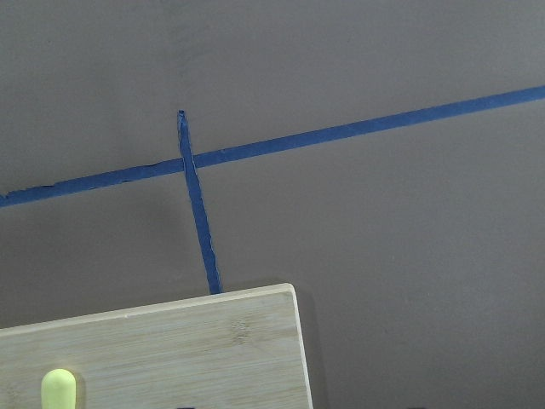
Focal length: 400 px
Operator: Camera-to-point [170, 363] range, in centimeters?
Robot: 28.1 centimeters
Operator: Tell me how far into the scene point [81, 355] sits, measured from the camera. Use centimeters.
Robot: 27.8 centimeters
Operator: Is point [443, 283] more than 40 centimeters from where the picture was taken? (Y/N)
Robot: N
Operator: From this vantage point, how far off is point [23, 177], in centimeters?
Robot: 28.7 centimeters
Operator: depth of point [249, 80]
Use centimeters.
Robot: 29.4 centimeters
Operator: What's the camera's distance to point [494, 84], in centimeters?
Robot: 30.3 centimeters
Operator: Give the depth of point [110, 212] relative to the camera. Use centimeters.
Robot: 29.1 centimeters
